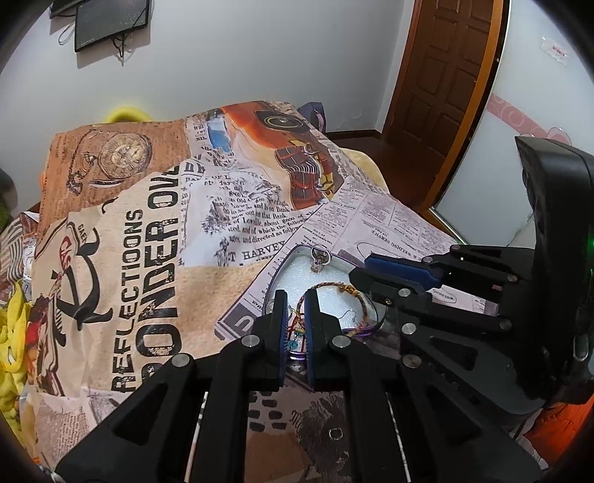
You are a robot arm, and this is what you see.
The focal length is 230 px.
Operator: Checking: how far is the spot at pixel (x=287, y=417) from my camera right now, in mm? A rough figure will do. Don't use digits.
Robot: One hundred thirty millimetres
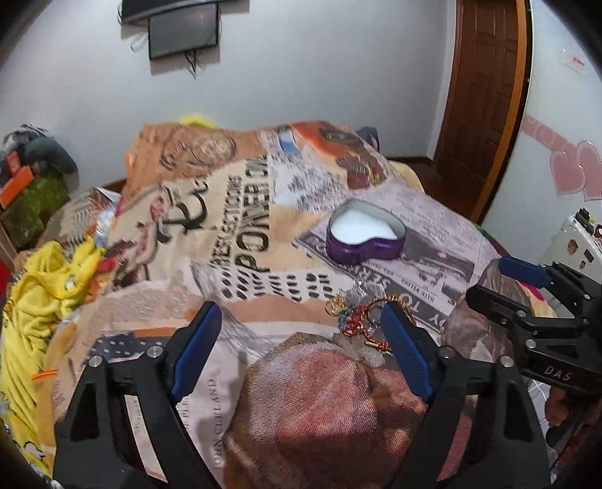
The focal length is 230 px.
Operator: Checking: how far is the spot at pixel (x=196, y=273) from my camera right now, in mm? A rough figure will do. Don't use digits.
Robot: Two hundred five millimetres
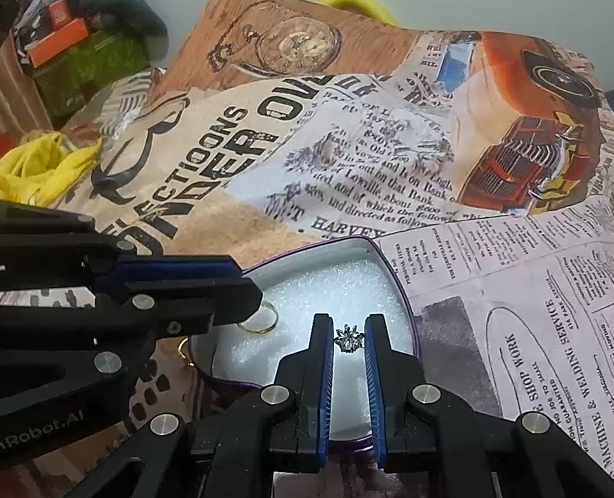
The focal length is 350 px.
Operator: Checking: how far is the spot at pixel (x=573, y=58) from my camera right now, in mm? A rough figure will do. Don't use digits.
Robot: Four hundred seventeen millimetres
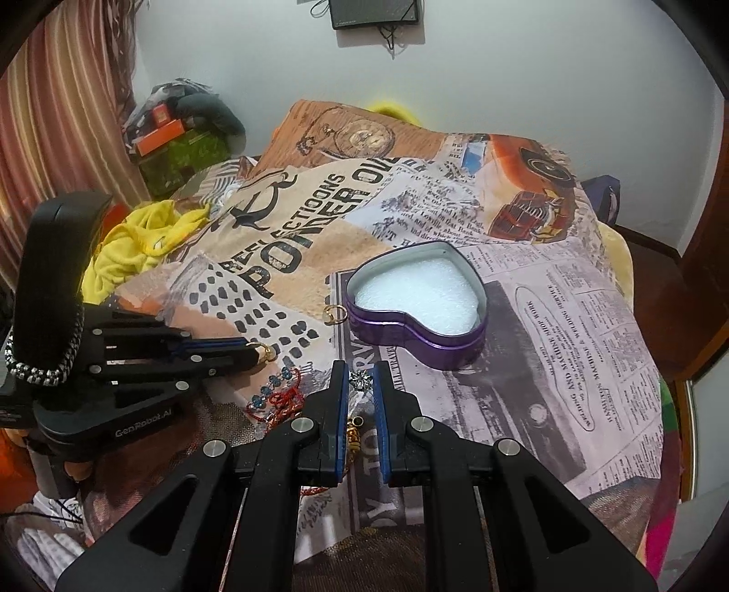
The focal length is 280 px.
Operator: Checking: how far is the spot at pixel (x=480, y=94) from my camera right now, in mm? A rough figure will do. Don't use digits.
Robot: Nine hundred thirty millimetres
